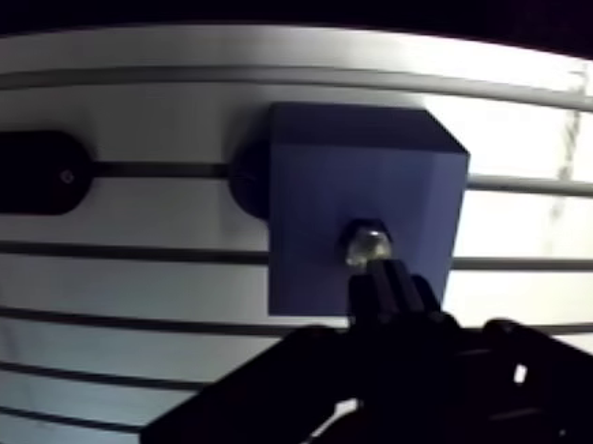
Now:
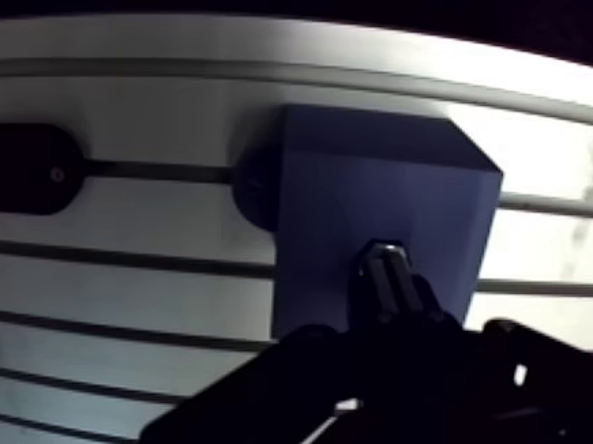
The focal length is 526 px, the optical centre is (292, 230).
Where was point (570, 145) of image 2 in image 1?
[542, 128]
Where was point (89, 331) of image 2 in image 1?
[101, 323]
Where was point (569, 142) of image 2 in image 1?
[541, 125]
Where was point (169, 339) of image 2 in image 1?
[177, 327]
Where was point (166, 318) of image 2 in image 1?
[174, 306]
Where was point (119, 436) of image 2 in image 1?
[132, 424]
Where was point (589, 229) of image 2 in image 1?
[566, 207]
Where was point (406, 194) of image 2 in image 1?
[384, 178]
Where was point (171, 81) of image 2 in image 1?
[169, 86]
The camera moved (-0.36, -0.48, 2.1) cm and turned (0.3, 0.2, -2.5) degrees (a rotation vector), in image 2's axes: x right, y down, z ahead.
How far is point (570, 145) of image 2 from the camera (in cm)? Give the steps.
Match in image 1: (542, 128)
Lens distortion: too large to triangulate
Depth ≈ 22.9 cm
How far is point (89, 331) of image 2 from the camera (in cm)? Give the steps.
Match in image 1: (101, 323)
Lens distortion: too large to triangulate
Depth ≈ 28.8 cm
